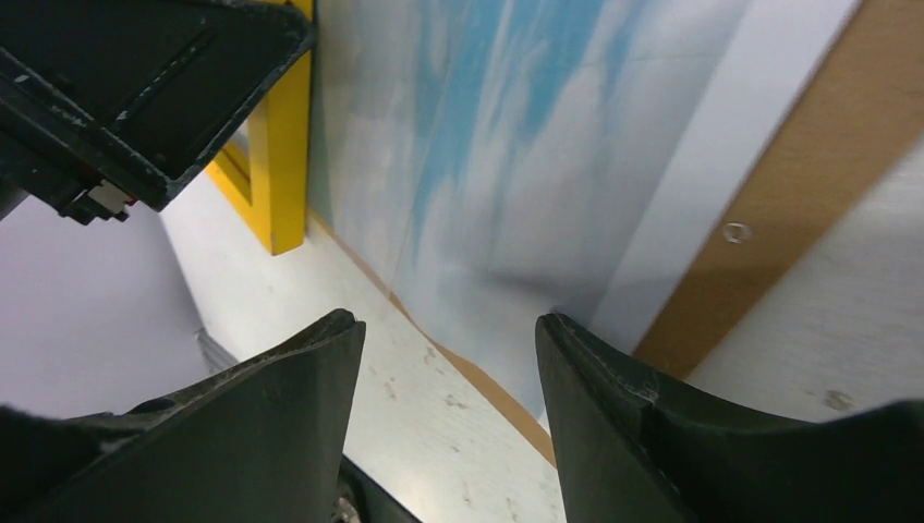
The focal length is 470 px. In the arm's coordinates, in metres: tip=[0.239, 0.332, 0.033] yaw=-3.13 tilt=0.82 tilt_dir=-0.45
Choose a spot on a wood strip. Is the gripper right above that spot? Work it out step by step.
Wood strip: pixel (851, 130)
Where the gripper would land: (498, 286)
Error right in the image ≈ 0.078 m
Error up in the image ≈ 0.070 m
Image right, in the arm's axes = (cos(yaw), sin(yaw)) = (cos(-3.13), sin(-3.13)) = (-1.000, -0.012)
Image up, in the arm's axes = (-sin(yaw), cos(yaw)) = (0.012, -1.000)
Move = error right × image right + error up × image up = 0.078 × (-1.000, -0.012) + 0.070 × (0.012, -1.000) = (-0.077, -0.071) m
Target = tip + move = (0.239, 0.332) + (-0.077, -0.071) = (0.162, 0.261) m
Length of the move = √((-0.077)² + (-0.071)²) = 0.105 m
Lined up (within 0.02 m)? 0.105 ≥ 0.02, so no
